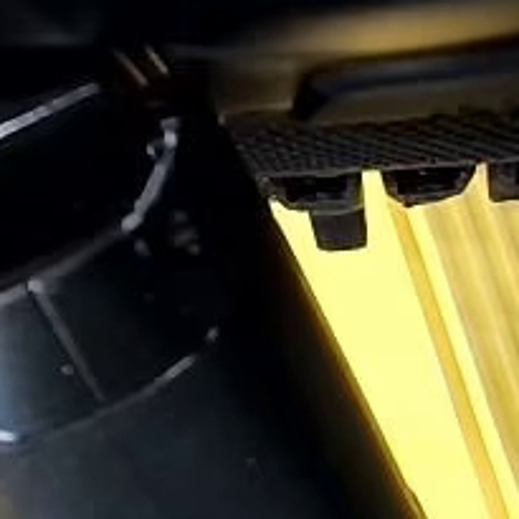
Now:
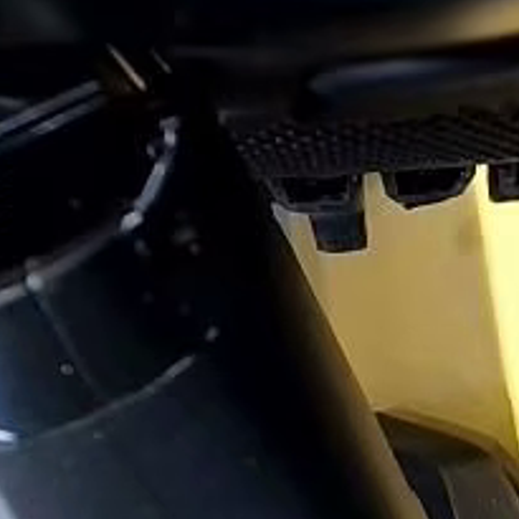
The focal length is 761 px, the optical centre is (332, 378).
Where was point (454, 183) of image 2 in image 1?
on the gripper
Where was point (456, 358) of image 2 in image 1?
hidden
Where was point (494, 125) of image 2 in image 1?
on the gripper
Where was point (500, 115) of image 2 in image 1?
on the gripper
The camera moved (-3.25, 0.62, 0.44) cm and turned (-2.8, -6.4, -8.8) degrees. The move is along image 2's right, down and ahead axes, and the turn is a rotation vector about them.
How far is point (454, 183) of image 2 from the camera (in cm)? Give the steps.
In image 1: it moves with the camera, so can't triangulate
Depth by eye ≈ 13.6 cm
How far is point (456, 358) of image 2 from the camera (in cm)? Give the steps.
In image 1: hidden, so can't triangulate
Depth by eye ≈ 37.4 cm
